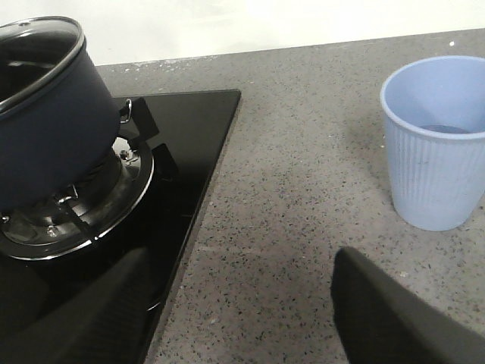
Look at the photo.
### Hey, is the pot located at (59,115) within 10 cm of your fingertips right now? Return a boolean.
False

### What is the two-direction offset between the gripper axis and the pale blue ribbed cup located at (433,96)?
To center the pale blue ribbed cup located at (433,96) on the tool axis, the gripper moves 13.3 cm to the right and 2.8 cm up.

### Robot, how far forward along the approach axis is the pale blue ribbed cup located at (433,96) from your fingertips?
The forward distance from the fingertips along the gripper's axis to the pale blue ribbed cup is 17.2 cm.

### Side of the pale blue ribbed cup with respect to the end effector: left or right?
Relative to the gripper, the pale blue ribbed cup is on the right.

